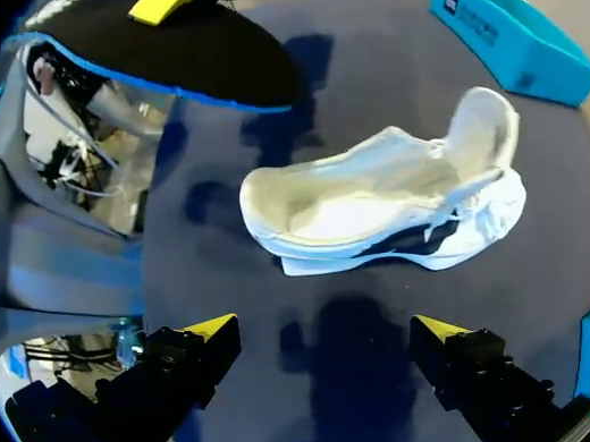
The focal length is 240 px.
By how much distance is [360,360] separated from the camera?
20.7 cm

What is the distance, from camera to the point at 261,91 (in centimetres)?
10.3

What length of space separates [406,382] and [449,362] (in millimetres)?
184

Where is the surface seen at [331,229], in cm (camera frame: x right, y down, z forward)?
(3.4, 0.8, 21.7)

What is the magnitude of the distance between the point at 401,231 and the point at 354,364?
147 mm

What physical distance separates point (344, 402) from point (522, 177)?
1.213 ft

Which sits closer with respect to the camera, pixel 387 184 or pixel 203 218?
pixel 387 184

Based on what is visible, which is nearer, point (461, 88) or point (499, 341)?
point (499, 341)

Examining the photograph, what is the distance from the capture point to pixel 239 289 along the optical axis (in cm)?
26.0

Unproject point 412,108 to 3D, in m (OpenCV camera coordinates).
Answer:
(0.160, -0.163, 0.281)

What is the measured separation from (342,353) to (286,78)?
0.241 m

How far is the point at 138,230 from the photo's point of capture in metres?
0.855

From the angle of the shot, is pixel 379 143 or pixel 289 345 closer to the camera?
pixel 379 143

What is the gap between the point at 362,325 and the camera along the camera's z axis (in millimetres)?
218

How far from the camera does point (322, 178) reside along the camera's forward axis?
0.644ft

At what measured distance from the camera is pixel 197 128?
0.363 metres

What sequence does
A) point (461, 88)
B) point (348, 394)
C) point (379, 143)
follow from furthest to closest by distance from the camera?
point (461, 88), point (348, 394), point (379, 143)

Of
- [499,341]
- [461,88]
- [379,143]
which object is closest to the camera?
[499,341]

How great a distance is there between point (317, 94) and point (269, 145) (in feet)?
0.365

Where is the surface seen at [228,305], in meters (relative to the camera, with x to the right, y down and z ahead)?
(-0.079, 0.096, 0.257)

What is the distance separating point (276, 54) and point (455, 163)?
0.508 feet

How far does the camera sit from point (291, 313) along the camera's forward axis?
0.784 feet

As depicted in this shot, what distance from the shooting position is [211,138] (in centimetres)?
34.5
